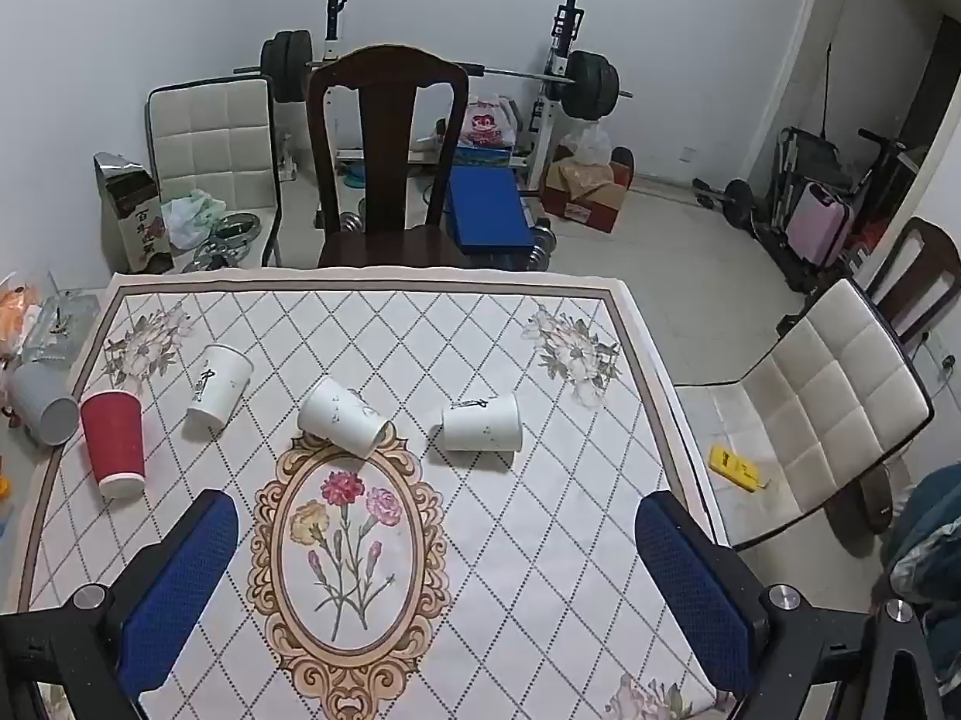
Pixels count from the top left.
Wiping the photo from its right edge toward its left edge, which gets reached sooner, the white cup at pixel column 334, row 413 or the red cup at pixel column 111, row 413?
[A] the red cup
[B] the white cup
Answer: B
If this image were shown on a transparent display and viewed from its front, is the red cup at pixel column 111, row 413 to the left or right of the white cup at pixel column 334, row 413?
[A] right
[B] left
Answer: B
